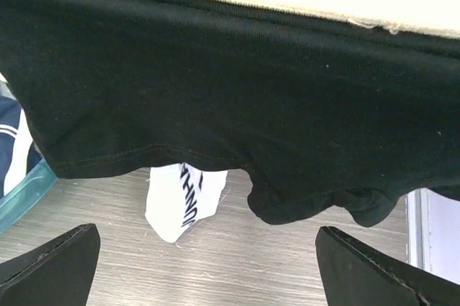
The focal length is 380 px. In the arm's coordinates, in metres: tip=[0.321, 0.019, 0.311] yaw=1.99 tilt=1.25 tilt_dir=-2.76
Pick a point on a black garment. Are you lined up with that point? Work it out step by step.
Black garment: at (360, 115)
Where the gripper would land if it went straight down: (180, 301)
Error right in the picture ≈ 0.054 m
Error up in the picture ≈ 0.038 m
Picture right, in the arm's axes = (cos(yaw), sin(yaw)) = (cos(1.99), sin(1.99)) = (-0.407, 0.913)
Picture up, in the arm's axes = (-sin(yaw), cos(yaw)) = (-0.913, -0.407)
Move = error right × picture right + error up × picture up = 0.054 × (-0.407, 0.913) + 0.038 × (-0.913, -0.407) = (-0.057, 0.034) m
Goal = tip + move = (0.321, 0.019) + (-0.057, 0.034) = (0.264, 0.053) m
Distance to move = √((-0.057)² + 0.034²) = 0.066 m
Lined up (within 0.02 m)? 0.066 ≥ 0.02, so no
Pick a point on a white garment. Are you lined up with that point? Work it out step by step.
White garment: at (184, 192)
Where the gripper would land if it went straight down: (180, 301)
Error right in the picture ≈ -0.002 m
Error up in the picture ≈ 0.084 m
Picture right, in the arm's axes = (cos(yaw), sin(yaw)) = (cos(1.99), sin(1.99)) = (-0.407, 0.913)
Picture up, in the arm's axes = (-sin(yaw), cos(yaw)) = (-0.913, -0.407)
Move = error right × picture right + error up × picture up = -0.002 × (-0.407, 0.913) + 0.084 × (-0.913, -0.407) = (-0.076, -0.036) m
Goal = tip + move = (0.321, 0.019) + (-0.076, -0.036) = (0.245, -0.017) m
Distance to move = √((-0.076)² + (-0.036)²) = 0.084 m
Lined up (within 0.02 m)? 0.084 ≥ 0.02, so no
